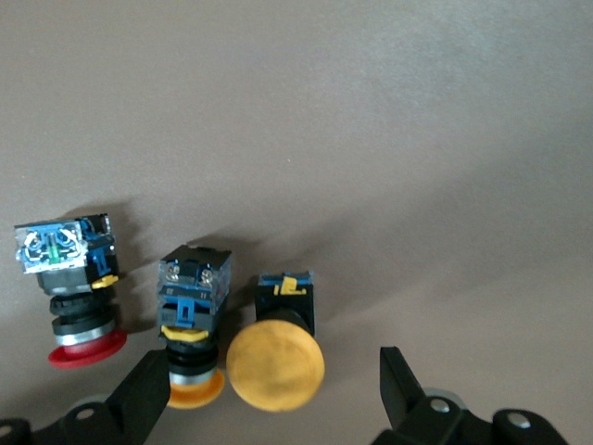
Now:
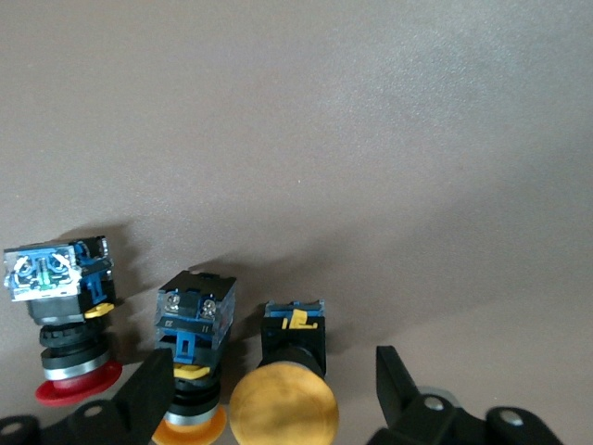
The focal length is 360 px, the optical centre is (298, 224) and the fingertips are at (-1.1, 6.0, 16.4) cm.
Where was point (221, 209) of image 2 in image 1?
[217, 187]
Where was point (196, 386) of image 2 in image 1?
[196, 348]
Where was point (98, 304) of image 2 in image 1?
[104, 276]
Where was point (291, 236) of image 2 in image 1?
[282, 212]
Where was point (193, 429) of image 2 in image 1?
[194, 388]
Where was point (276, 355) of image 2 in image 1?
[268, 315]
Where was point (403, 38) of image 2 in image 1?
[385, 24]
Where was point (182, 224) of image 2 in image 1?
[180, 202]
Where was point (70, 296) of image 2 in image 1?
[78, 268]
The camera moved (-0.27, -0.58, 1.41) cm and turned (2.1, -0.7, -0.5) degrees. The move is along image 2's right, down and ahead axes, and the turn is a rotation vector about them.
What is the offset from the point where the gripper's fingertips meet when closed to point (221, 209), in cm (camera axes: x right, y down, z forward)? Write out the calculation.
Match in image 1: (217, 187)
Lens distortion: small
With the camera's turn undone = (217, 187) rotated by (-2.1, 0.7, 0.5) degrees = (222, 200)
Shift in y = 200 - 209 = -9 px, too small to triangulate
Depth ≈ 18.6 cm
Right of the camera = (x - centre x) * depth / focal length = (221 - 298) * 18.6 / 360 = -4.0 cm
Down from the camera = (y - centre y) * depth / focal length = (209 - 224) * 18.6 / 360 = -0.8 cm
Offset = (right, down, depth) - fingertips = (-4.0, -0.8, 18.6) - (-1.1, 6.0, 16.4) = (-2.9, -6.8, 2.2) cm
Between the fingers? no
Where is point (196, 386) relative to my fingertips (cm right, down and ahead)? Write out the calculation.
Match in image 1: (196, 348)
Lens distortion: small
With the camera's turn undone = (196, 348) rotated by (-2.1, 0.7, 0.5) degrees = (198, 362)
Shift in y = 362 - 386 = -24 px
Pixels from centre = 362 - 224 = 138 px
Depth = (focal length * move down - pixels from centre * move ahead) / shift = (360 * (-0.58) - 138 * 1.41) / (-24) = (-208.8 - 194.58) / (-24) = -403.38 / (-24) = 16.8 cm
Right of the camera = (x - centre x) * depth / focal length = (196 - 298) * 16.8 / 360 = -4.8 cm
Down from the camera = (y - centre y) * depth / focal length = (386 - 224) * 16.8 / 360 = 7.6 cm
Offset = (right, down, depth) - fingertips = (-4.8, 7.6, 16.8) - (-1.1, 6.0, 16.4) = (-3.7, 1.6, 0.4) cm
Between the fingers? maybe
